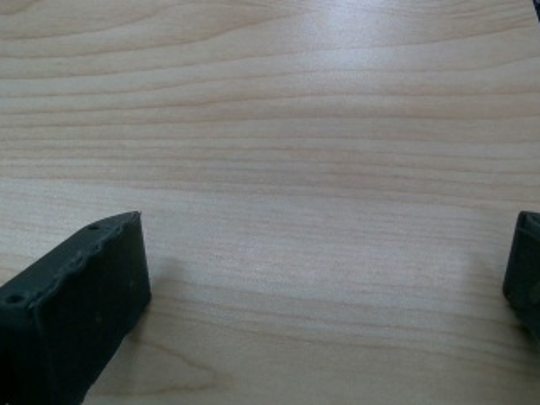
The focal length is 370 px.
Point [181, 154] from point [525, 157], distance, in millimeters? Reply in plain English. The distance from point [181, 154] to point [525, 157] is 109 mm.
camera to point [252, 140] distance pls
(Unit: millimeters) Reply in plain English. Seen from the camera, point [252, 140] lies at a depth of 119 mm.
Using depth, how far is point [427, 216] from point [252, 140], in millimeters? Reply in plain English. A straight line from point [427, 216] to point [252, 140] would be 59 mm long.
distance camera point [16, 301]
(Unit: millimeters) Reply in plain English. Seen from the camera, point [16, 301] lies at a depth of 57 mm.
